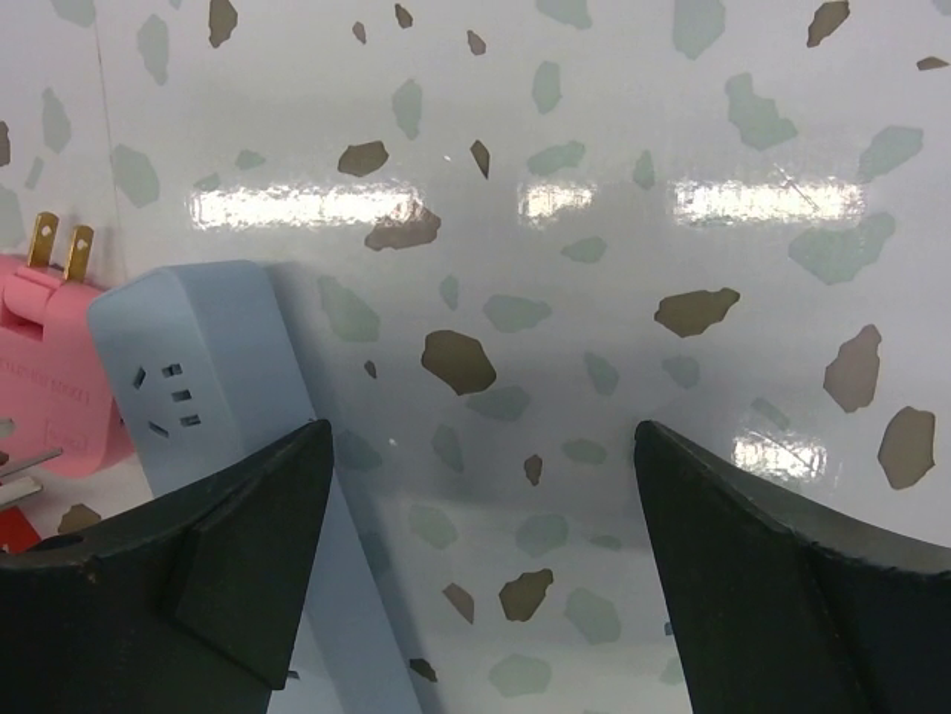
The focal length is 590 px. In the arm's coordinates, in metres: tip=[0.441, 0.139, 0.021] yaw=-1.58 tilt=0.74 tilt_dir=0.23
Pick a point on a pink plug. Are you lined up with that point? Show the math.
Pink plug: at (45, 365)
Going straight down, the gripper lands at: (490, 425)
Error right in the image ≈ -0.127 m
Error up in the image ≈ 0.015 m
Image right, in the arm's axes = (cos(yaw), sin(yaw)) = (cos(-1.58), sin(-1.58)) = (-0.009, -1.000)
Image up, in the arm's axes = (-sin(yaw), cos(yaw)) = (1.000, -0.009)
Move = error right * image right + error up * image up = -0.127 * (-0.009, -1.000) + 0.015 * (1.000, -0.009) = (0.016, 0.127) m
Target = tip + move = (0.441, 0.139) + (0.016, 0.127) = (0.457, 0.266) m
Length of the move = sqrt(0.016^2 + 0.127^2) = 0.128 m
Lined up (within 0.02 m)? 0.128 >= 0.02, so no
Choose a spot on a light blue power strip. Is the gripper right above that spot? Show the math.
Light blue power strip: at (195, 374)
Going straight down, the gripper lands at: (490, 425)
Error right in the image ≈ -0.062 m
Error up in the image ≈ 0.017 m
Image right, in the arm's axes = (cos(yaw), sin(yaw)) = (cos(-1.58), sin(-1.58)) = (-0.009, -1.000)
Image up, in the arm's axes = (-sin(yaw), cos(yaw)) = (1.000, -0.009)
Move = error right * image right + error up * image up = -0.062 * (-0.009, -1.000) + 0.017 * (1.000, -0.009) = (0.018, 0.062) m
Target = tip + move = (0.441, 0.139) + (0.018, 0.062) = (0.459, 0.201) m
Length of the move = sqrt(0.018^2 + 0.062^2) = 0.065 m
Lined up (within 0.02 m)? 0.065 >= 0.02, so no
